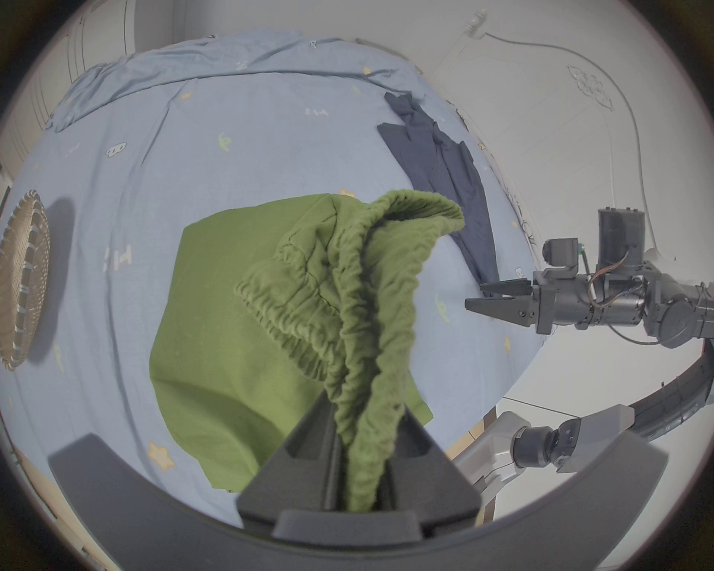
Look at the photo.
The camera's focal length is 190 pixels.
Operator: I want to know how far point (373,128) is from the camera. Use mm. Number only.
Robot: 369
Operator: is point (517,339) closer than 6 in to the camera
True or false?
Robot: false
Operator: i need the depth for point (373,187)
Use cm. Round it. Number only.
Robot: 31
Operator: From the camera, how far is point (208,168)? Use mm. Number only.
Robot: 210
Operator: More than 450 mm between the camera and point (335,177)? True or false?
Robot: false
